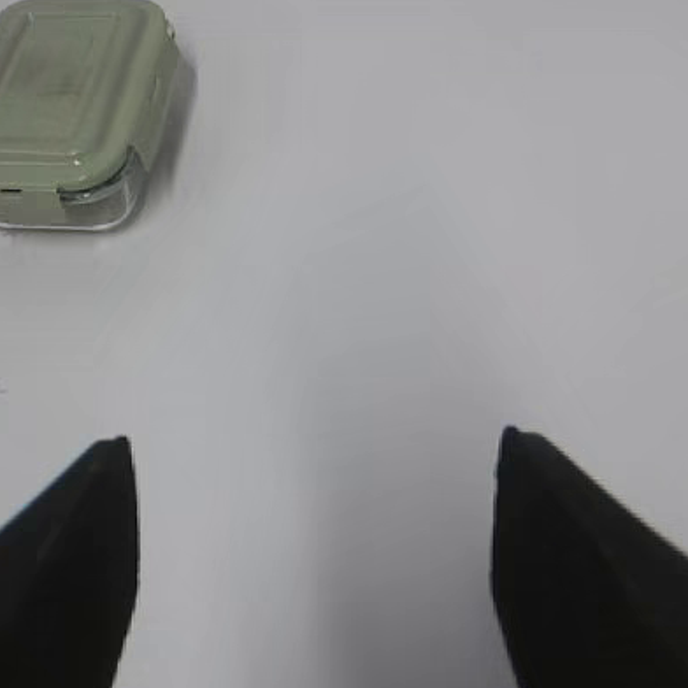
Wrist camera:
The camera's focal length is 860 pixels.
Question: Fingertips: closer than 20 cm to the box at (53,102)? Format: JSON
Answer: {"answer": false}

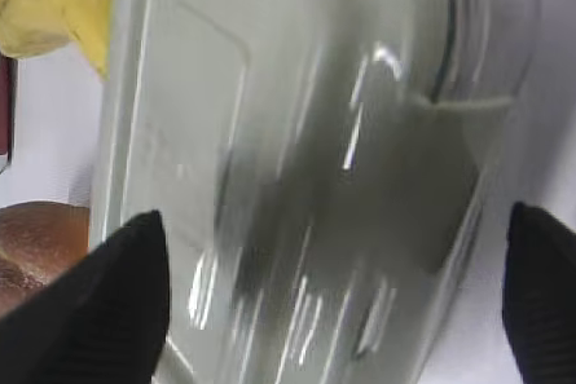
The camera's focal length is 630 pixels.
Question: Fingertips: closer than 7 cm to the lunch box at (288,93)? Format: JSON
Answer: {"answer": true}

